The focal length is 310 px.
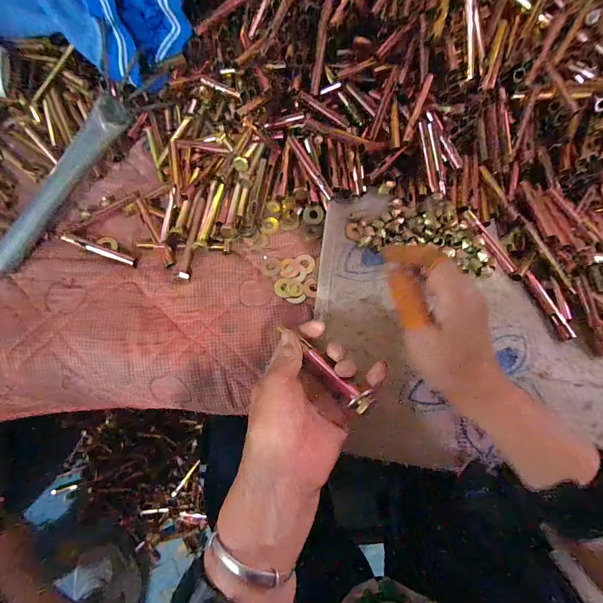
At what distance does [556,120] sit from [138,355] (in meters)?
0.541

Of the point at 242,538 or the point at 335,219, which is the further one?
the point at 335,219

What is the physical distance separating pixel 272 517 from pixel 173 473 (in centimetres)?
59.4

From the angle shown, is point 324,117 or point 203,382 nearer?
point 203,382

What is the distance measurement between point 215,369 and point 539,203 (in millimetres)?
400

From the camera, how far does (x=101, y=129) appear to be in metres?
0.340

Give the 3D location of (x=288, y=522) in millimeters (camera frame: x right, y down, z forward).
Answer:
(-8, 137, 191)

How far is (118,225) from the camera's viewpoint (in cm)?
35.7

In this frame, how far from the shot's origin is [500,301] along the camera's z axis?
328 millimetres

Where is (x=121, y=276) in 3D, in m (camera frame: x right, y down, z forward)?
(-0.192, -0.027, 0.329)

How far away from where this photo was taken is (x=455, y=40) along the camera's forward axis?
35.1 cm

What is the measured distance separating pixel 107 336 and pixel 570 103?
567 millimetres

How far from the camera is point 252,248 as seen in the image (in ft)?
1.176

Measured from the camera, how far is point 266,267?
0.347m

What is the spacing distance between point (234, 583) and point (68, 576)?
645 mm

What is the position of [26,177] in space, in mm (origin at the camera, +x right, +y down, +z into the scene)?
(-337, -152, 378)

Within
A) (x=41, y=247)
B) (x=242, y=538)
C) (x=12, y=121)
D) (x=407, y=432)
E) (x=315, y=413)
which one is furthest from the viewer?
(x=12, y=121)

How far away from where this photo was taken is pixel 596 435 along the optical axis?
0.289 m

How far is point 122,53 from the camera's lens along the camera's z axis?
0.376 m

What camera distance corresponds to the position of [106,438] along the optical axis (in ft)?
2.111

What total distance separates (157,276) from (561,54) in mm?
546

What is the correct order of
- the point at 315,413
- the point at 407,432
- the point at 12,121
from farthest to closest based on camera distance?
the point at 12,121 → the point at 407,432 → the point at 315,413

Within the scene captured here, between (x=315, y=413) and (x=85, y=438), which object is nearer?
(x=315, y=413)
